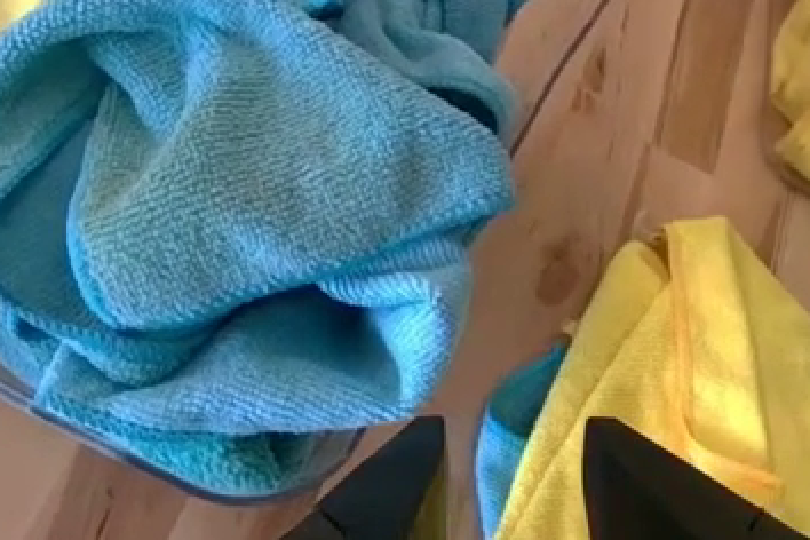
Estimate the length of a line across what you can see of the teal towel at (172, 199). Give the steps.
True size ≈ 12.1 cm
Edge pixels: (41, 410), (292, 8)
Size in pixels = √((292 − 41)² + (410 − 8)²) = 474 px
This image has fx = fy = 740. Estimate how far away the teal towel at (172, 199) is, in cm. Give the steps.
Distance = focal length × true size / size in pixels = 740 × 12.1 / 474 = 18.9 cm
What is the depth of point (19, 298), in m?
0.185
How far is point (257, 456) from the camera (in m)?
0.203
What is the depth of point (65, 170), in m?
0.196
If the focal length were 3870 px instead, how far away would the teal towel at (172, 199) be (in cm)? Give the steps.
Distance = focal length × true size / size in pixels = 3870 × 12.1 / 474 = 98.8 cm
